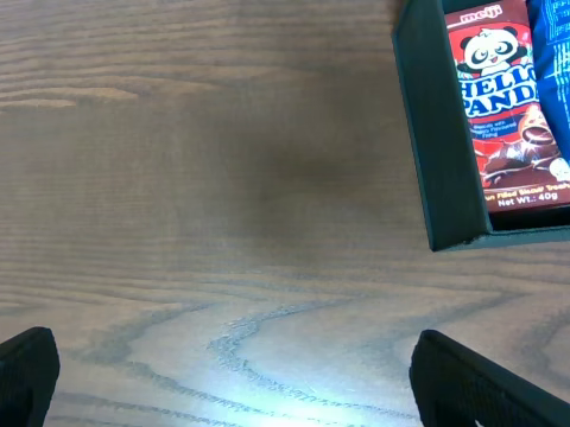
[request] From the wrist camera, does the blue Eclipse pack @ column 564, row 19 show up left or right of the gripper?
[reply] right
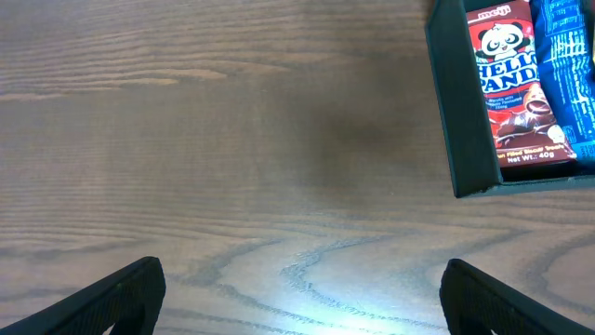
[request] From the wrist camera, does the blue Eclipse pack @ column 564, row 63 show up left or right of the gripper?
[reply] right
